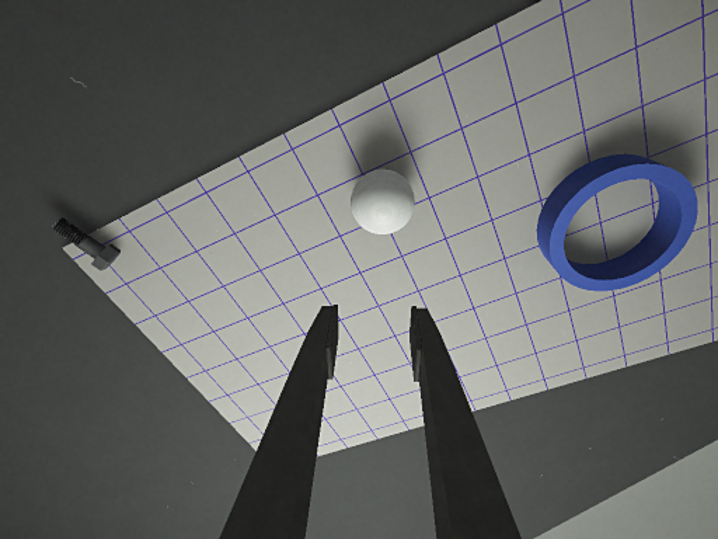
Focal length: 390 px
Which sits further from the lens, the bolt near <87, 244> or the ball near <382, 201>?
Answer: Of the ball near <382, 201> and the bolt near <87, 244>, the more remote from the camera is the bolt.
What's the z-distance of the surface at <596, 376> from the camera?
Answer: Looking through the camera, the surface at <596, 376> is about 0.374 m away.
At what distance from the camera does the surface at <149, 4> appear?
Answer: The scene depth at the surface at <149, 4> is 0.229 m.
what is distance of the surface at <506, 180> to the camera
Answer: The range from the camera to the surface at <506, 180> is 0.276 m.
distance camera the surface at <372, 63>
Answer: In this image, the depth of the surface at <372, 63> is roughly 0.243 m.
